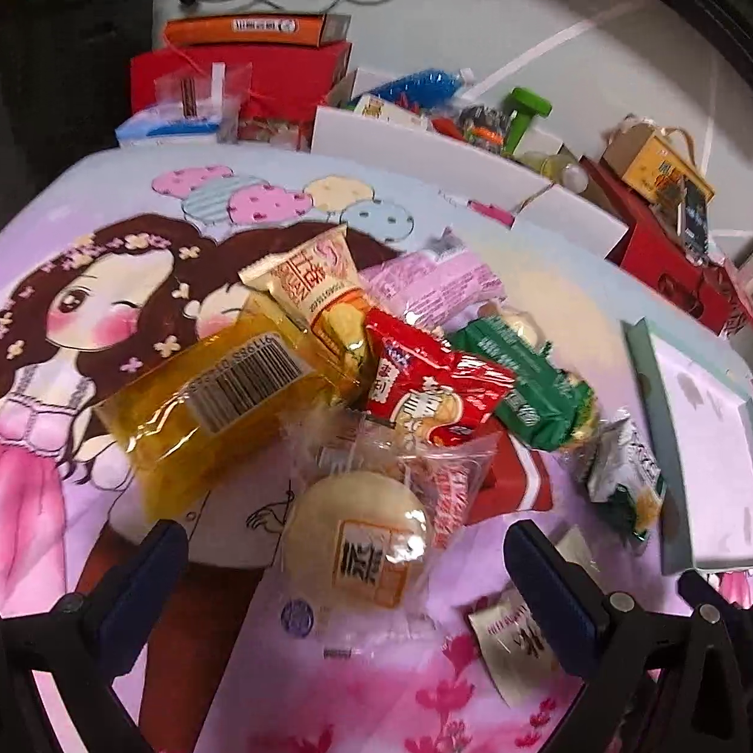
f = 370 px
Euclidean distance the barcode at (260, 368) to the red crinkled packet at (435, 392)	70 millimetres
width (the barcode at (260, 368))	23 millimetres
longest extent of the barcode at (260, 368)	45 millimetres
sensor-to-red crinkled packet at (435, 392) distance	147 millimetres
lens-to-green foil packet at (549, 408) distance	155 millimetres
